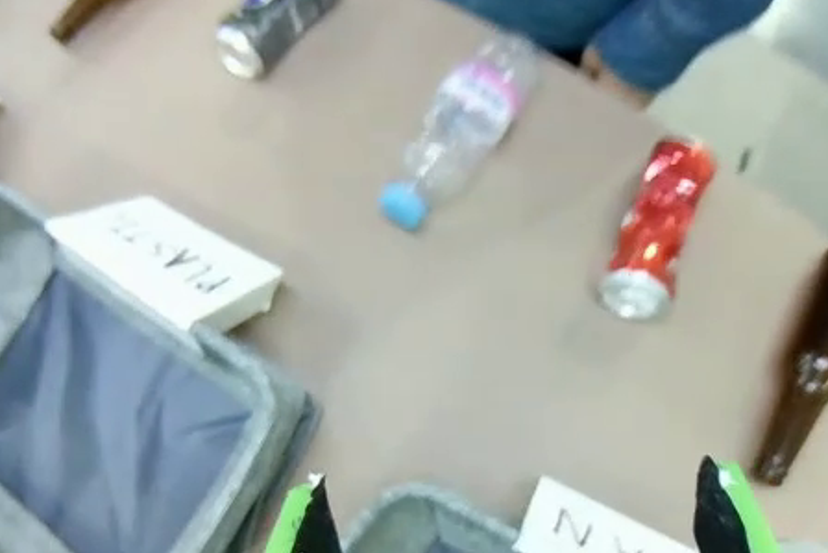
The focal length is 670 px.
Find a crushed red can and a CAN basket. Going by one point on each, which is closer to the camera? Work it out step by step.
Crushed red can: at (647, 230), depth ≈ 44.7 cm
CAN basket: at (407, 505), depth ≈ 35.7 cm
Comparison: 35.7 < 44.7
Answer: CAN basket
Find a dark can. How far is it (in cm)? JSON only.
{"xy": [278, 15], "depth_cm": 47.2}
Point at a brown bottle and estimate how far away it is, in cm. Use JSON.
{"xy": [812, 356], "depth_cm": 43.6}
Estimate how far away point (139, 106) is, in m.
0.486
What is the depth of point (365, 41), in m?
0.518
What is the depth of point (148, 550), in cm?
39.9
